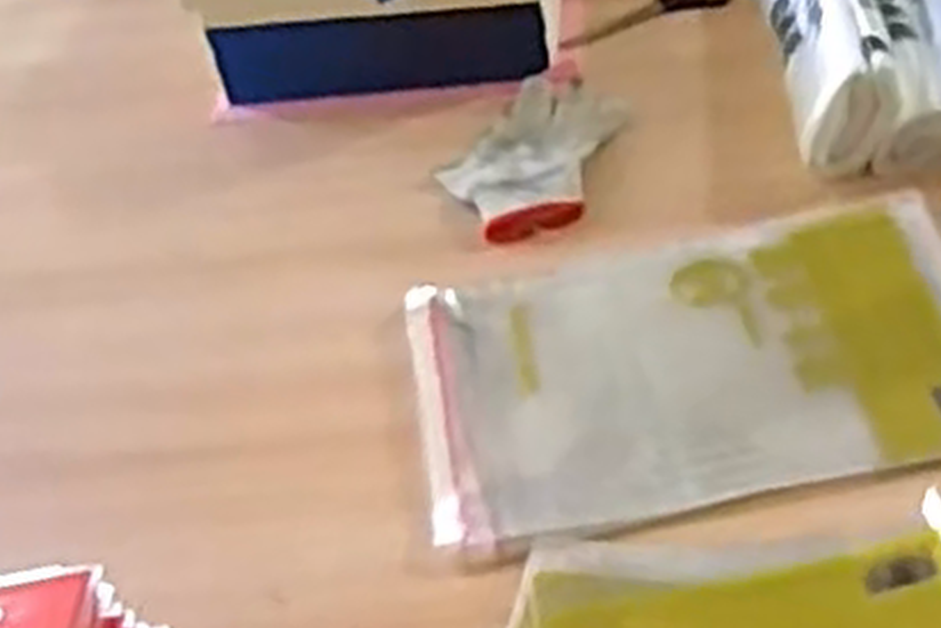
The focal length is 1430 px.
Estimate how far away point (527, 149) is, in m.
1.012
